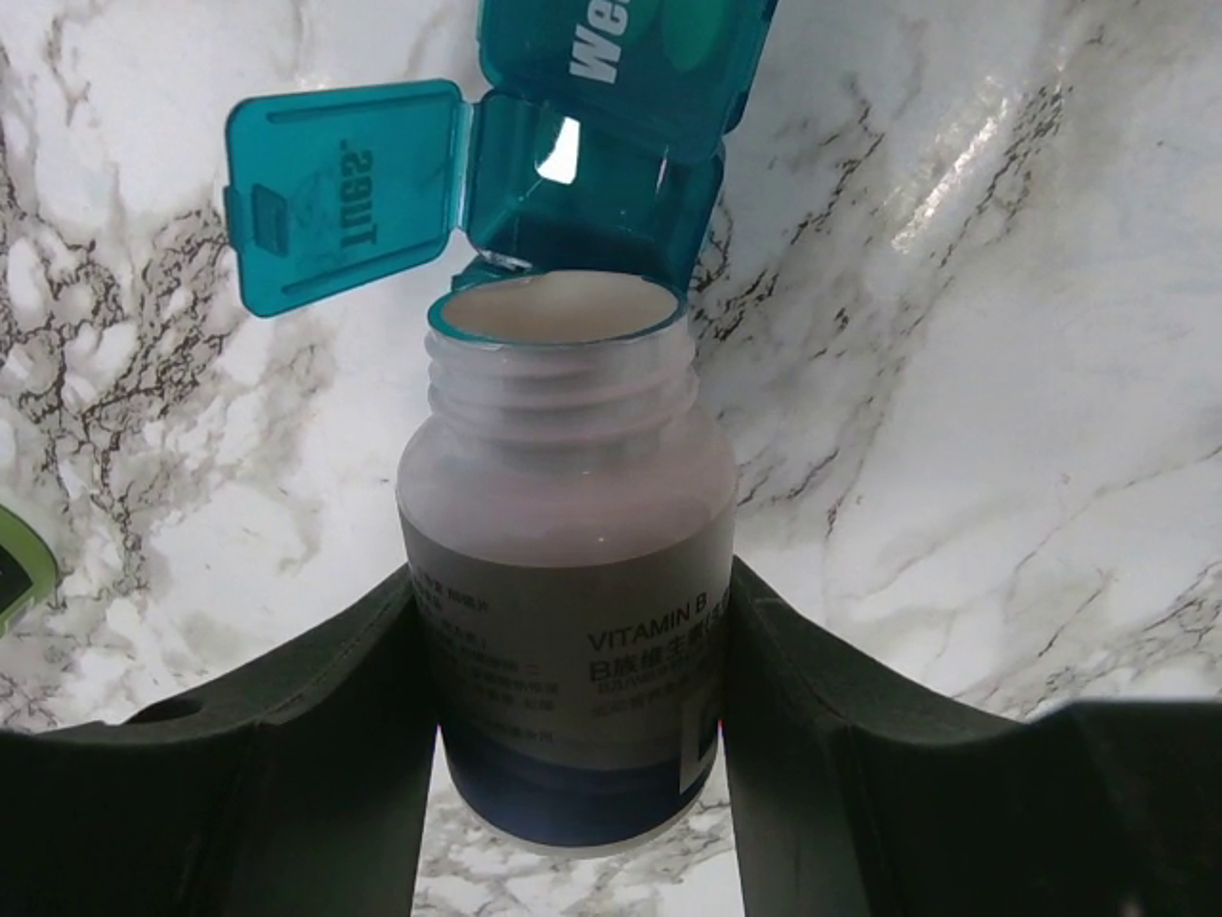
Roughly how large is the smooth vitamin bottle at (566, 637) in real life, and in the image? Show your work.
Actual size ~ 9.0 cm
Opposite edges: (566, 272), (566, 849)
Size in the image = 849 - 272 = 577 px
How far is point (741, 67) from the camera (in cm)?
10.4
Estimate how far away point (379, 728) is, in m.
0.10
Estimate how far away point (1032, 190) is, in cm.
12.5
